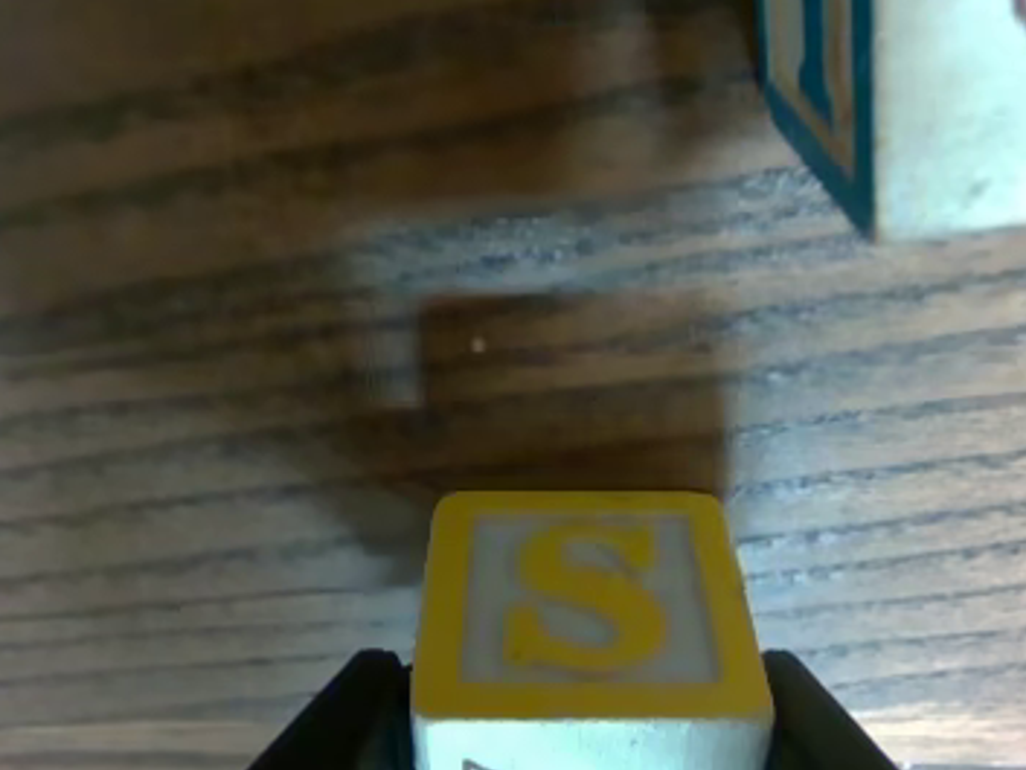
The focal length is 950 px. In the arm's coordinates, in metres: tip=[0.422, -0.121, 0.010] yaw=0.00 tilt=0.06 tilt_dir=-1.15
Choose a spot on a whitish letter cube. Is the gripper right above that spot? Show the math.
Whitish letter cube: pixel (591, 690)
Spot straight below the gripper: (542, 704)
Gap right in the image ≈ 0.004 m
Gap up in the image ≈ 0.015 m
Image right, in the arm's axes = (cos(yaw), sin(yaw)) = (cos(0.00), sin(0.00)) = (1.000, 0.000)
Image up, in the arm's axes = (-sin(yaw), cos(yaw)) = (0.000, 1.000)
Move = gap right * image right + gap up * image up = 0.004 * (1.000, 0.000) + 0.015 * (0.000, 1.000) = (0.004, 0.015) m
Goal = tip + move = (0.422, -0.121) + (0.004, 0.015) = (0.426, -0.106) m
Distance to move = sqrt(0.004^2 + 0.015^2) = 0.016 m
Lined up (within 0.02 m)? 0.016 < 0.02, so yes
